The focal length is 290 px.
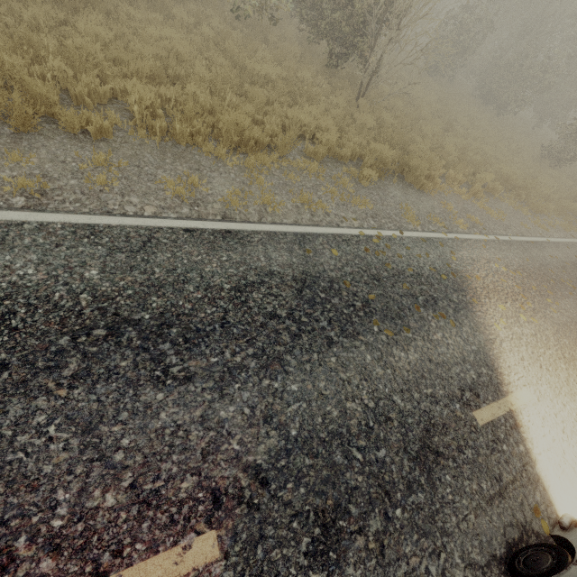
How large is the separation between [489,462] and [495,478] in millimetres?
158

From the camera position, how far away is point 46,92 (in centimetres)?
452

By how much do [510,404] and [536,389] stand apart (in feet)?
2.80

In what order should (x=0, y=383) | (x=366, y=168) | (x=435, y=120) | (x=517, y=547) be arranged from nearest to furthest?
(x=0, y=383) → (x=517, y=547) → (x=366, y=168) → (x=435, y=120)

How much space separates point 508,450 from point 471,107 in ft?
78.4

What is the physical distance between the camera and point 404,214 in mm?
7273

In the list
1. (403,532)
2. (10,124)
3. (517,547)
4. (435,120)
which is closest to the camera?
(403,532)

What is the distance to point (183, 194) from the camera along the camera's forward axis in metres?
4.75

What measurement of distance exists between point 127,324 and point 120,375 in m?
0.55

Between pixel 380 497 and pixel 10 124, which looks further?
pixel 10 124

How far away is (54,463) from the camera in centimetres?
215

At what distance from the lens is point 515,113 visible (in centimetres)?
2098

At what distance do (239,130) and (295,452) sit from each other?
5.86 metres

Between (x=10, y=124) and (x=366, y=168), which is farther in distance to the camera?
(x=366, y=168)

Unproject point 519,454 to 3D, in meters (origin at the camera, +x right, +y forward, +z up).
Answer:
(3.04, 3.79, -2.18)

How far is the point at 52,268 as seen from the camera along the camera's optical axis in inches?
121

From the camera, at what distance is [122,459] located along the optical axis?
2.31 metres

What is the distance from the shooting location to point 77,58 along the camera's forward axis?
552 cm

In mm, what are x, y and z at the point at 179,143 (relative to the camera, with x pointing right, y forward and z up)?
(-2103, 5586, 2802)

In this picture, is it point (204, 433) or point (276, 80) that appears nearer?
point (204, 433)

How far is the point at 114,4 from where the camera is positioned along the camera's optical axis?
26.3ft

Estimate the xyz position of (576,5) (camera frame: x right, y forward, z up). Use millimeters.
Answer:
(19095, 19125, 18737)

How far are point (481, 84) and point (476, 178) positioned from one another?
65.1 feet
